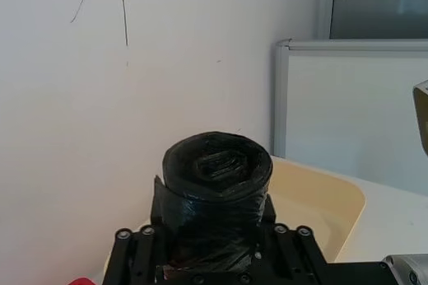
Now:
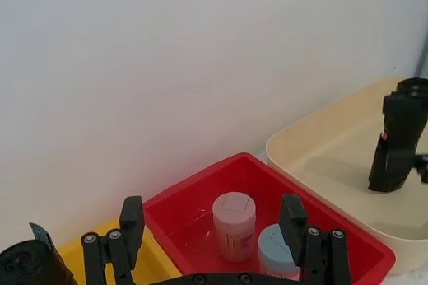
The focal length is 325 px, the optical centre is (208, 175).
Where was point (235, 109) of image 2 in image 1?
[70, 224]
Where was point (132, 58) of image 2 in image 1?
out of view
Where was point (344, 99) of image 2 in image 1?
hidden
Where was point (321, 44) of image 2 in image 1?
[161, 139]
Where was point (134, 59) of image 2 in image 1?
out of view
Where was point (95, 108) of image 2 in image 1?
out of view
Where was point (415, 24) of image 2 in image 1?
[256, 103]
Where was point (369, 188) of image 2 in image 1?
hidden
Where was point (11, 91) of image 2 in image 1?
out of view
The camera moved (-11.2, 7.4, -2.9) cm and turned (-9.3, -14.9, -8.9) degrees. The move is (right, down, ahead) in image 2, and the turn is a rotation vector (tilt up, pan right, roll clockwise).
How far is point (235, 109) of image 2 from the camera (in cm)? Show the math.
In image 1: (70, 224)
Lens distortion: small
Corrected for the turn = (70, 224) rotated by (9.3, 14.9, 8.9) degrees = (161, 155)
Disparity in x = 161 - 235 = -74 px
Pixels from centre = 161 - 208 = -47 px
Depth = (focal length * move right - pixels from centre * move ahead) / disparity = (325 * (-11.2) - (-47) * (-2.9)) / (-74) = (-3640 - 136.3) / (-74) = -3776.3 / (-74) = 51.0 cm
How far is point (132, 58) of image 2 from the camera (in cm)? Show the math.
In image 1: out of view, so can't triangulate
Estimated depth ~ 36.9 cm
